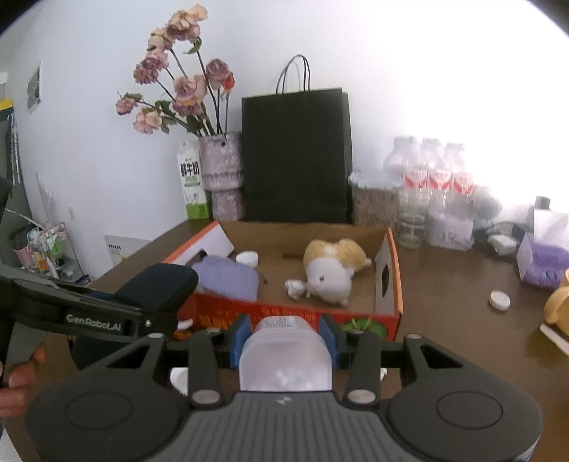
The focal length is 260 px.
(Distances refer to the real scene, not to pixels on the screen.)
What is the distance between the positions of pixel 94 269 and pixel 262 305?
166.5cm

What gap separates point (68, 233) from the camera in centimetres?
137.8

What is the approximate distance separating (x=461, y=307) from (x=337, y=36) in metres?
0.658

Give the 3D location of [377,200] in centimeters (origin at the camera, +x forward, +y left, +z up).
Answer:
(54.8, -20.2, 12.2)

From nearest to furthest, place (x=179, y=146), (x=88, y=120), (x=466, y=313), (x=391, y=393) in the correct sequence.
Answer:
(x=391, y=393), (x=466, y=313), (x=179, y=146), (x=88, y=120)

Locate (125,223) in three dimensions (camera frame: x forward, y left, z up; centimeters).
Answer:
(107.8, 75.7, 15.5)

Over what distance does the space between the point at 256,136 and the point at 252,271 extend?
1.152ft

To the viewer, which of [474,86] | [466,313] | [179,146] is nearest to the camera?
[466,313]

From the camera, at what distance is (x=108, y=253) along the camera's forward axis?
1.247m

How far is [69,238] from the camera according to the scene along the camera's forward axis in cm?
139.3

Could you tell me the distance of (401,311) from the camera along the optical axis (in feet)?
0.810

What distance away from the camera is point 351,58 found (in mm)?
500

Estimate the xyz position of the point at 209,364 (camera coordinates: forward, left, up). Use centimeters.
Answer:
(7.0, 2.2, -3.1)

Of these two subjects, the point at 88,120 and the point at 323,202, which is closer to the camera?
the point at 323,202

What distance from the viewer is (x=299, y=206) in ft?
2.024

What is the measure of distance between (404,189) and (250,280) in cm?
40.0

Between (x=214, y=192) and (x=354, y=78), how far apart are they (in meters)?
0.478

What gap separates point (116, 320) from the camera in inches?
4.99

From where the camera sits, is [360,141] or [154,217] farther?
[154,217]

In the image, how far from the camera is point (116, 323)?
12.6cm

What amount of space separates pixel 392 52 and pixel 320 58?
0.181 m

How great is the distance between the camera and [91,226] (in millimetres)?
1212

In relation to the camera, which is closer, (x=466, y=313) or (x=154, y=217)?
(x=466, y=313)
